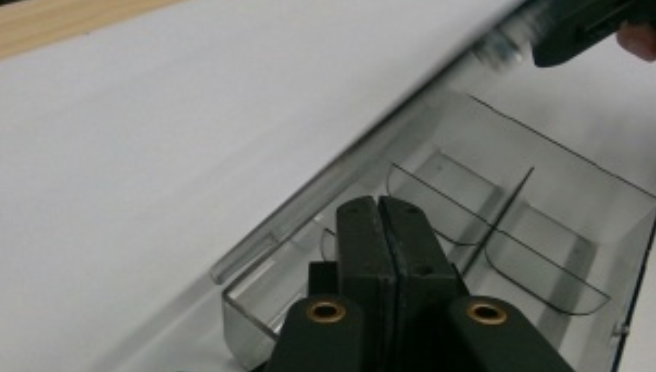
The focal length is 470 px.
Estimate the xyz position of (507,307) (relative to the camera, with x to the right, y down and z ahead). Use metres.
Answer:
(0.028, 0.019, 0.071)

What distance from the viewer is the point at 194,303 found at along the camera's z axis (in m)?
0.203

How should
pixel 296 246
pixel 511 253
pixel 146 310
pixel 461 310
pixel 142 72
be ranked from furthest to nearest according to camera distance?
pixel 142 72 → pixel 511 253 → pixel 296 246 → pixel 146 310 → pixel 461 310

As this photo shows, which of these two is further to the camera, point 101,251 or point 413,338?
point 101,251

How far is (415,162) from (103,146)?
17.9 centimetres

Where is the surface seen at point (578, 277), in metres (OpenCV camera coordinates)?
(0.135, 0.049, 0.249)

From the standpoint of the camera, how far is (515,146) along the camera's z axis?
267 mm

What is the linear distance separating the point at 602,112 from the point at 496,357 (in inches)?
14.83

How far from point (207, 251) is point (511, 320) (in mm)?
176

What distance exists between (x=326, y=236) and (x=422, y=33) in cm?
24.7

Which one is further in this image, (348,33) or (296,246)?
(348,33)

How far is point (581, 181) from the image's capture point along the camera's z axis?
25.3 cm

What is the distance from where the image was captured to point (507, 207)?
0.858 feet

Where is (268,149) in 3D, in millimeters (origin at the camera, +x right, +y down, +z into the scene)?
(-35, -21, 279)

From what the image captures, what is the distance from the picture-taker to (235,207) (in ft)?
0.801

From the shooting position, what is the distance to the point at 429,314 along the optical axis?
78mm

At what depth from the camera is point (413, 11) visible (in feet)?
1.430

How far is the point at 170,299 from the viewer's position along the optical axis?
0.666 ft

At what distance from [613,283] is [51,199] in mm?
283

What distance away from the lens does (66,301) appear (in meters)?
0.195

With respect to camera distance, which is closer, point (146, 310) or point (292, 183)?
point (146, 310)

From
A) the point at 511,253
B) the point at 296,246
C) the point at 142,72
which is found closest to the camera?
the point at 296,246

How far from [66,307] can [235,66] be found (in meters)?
0.197
